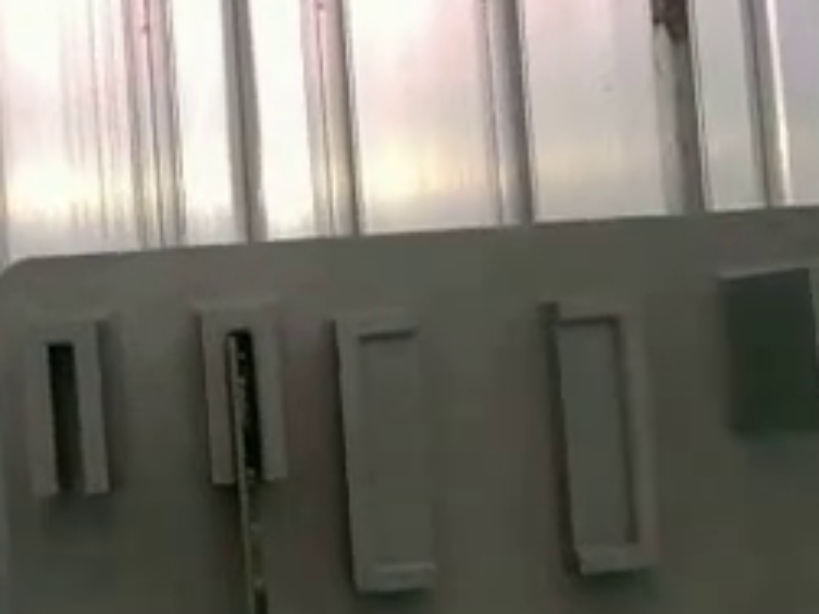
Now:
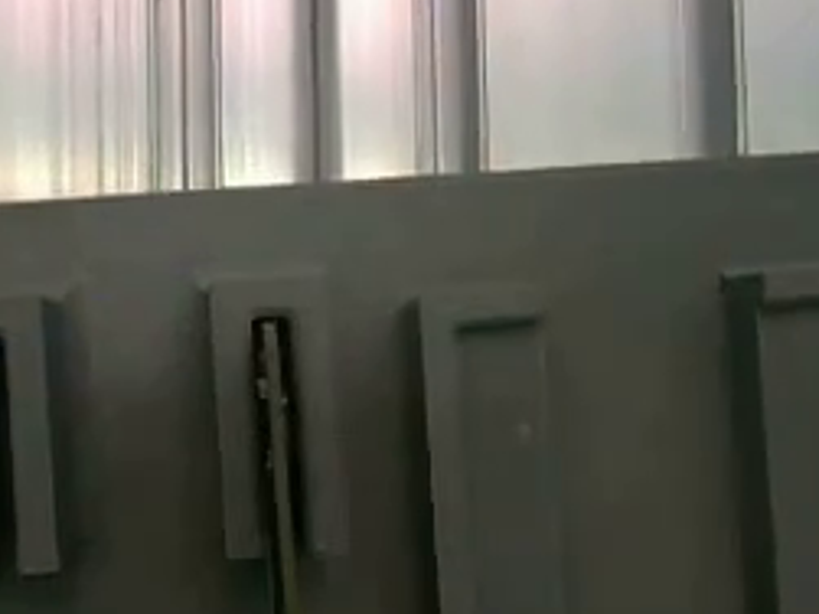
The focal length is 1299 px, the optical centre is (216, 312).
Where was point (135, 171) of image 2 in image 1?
[128, 228]
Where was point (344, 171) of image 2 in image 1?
[268, 226]
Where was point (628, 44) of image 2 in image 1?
[454, 130]
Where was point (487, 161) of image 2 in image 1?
[363, 214]
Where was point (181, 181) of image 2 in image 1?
[159, 238]
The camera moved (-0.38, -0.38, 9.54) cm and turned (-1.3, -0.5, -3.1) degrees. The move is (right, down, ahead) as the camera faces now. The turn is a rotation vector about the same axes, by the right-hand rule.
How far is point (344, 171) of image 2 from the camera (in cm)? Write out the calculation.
Same point in image 1: (268, 226)
Lens distortion: small
Without the rotation = (268, 226) rotated by (1.3, 0.5, 3.1) degrees = (285, 200)
Shift in x = 285 - 344 = -59 px
Pixels from centre = 285 - 216 = 69 px
Depth = (focal length * move right - pixels from centre * move ahead) / shift = (1299 * (-0.38) - 69 * 9.54) / (-59) = (-493.62 - 658.26) / (-59) = -1151.88 / (-59) = 19.5 cm
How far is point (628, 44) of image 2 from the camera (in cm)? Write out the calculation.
Same point in image 1: (454, 130)
Lens distortion: small
Without the rotation = (454, 130) rotated by (1.3, 0.5, 3.1) degrees = (477, 113)
Shift in x = 477 - 628 = -151 px
Pixels from centre = 477 - 216 = 261 px
Depth = (focal length * move right - pixels from centre * move ahead) / shift = (1299 * (-0.38) - 261 * 9.54) / (-151) = (-493.62 - 2489.94) / (-151) = -2983.56 / (-151) = 19.8 cm
